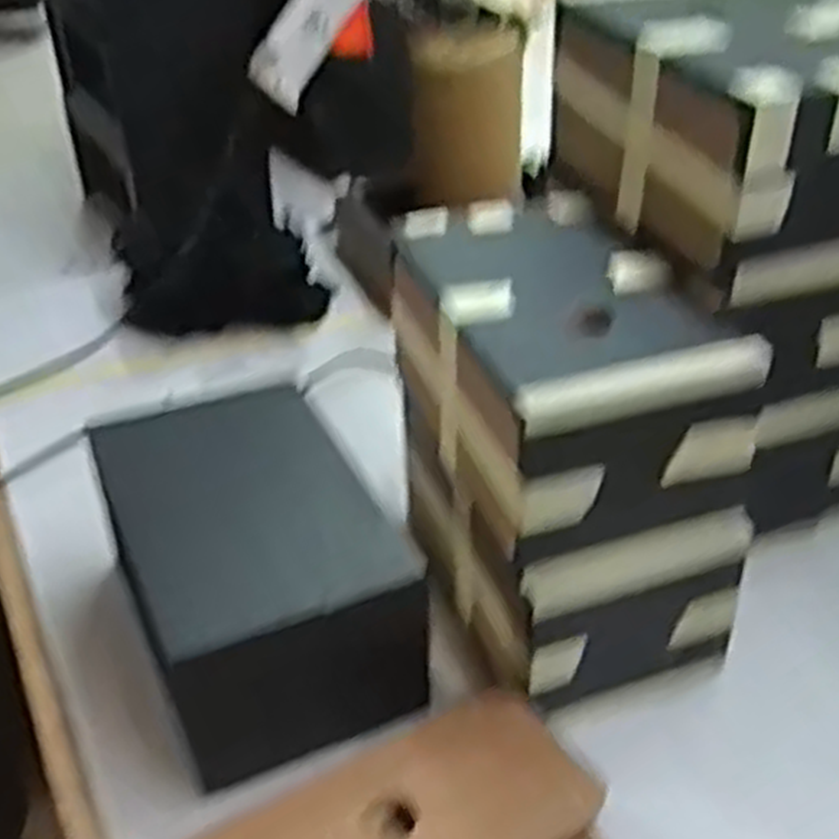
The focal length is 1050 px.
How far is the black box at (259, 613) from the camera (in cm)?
62.3
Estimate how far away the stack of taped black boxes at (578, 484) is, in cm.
63.0
